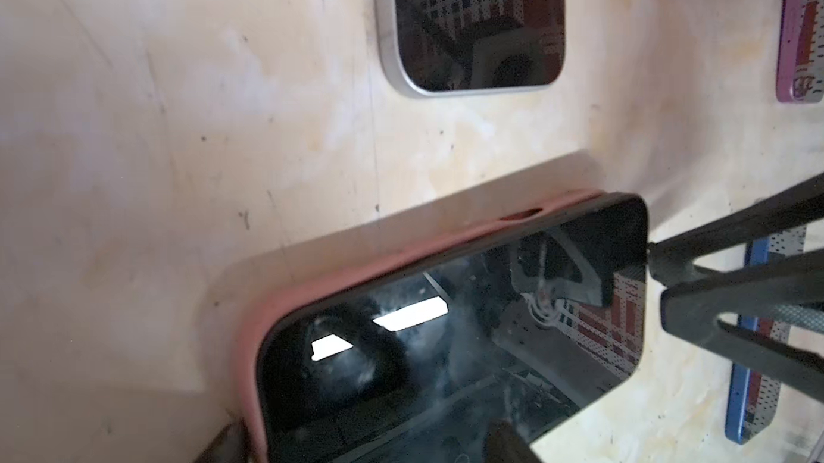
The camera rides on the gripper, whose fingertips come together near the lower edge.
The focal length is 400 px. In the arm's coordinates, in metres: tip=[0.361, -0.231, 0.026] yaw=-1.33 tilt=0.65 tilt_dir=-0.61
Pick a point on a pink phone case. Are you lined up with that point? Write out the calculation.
Pink phone case: pixel (335, 282)
Spot straight below the gripper: (346, 434)
Error right in the picture ≈ -0.002 m
Error up in the picture ≈ 0.035 m
Picture right, in the arm's axes = (cos(yaw), sin(yaw)) = (cos(-1.33), sin(-1.33)) = (0.238, -0.971)
Picture up, in the arm's axes = (-sin(yaw), cos(yaw)) = (0.971, 0.238)
Move = error right * picture right + error up * picture up = -0.002 * (0.238, -0.971) + 0.035 * (0.971, 0.238) = (0.034, 0.010) m
Goal = tip + move = (0.361, -0.231) + (0.034, 0.010) = (0.395, -0.221) m
Distance to move = sqrt(0.034^2 + 0.010^2) = 0.035 m
Lined up (within 0.02 m)? 0.035 >= 0.02, so no
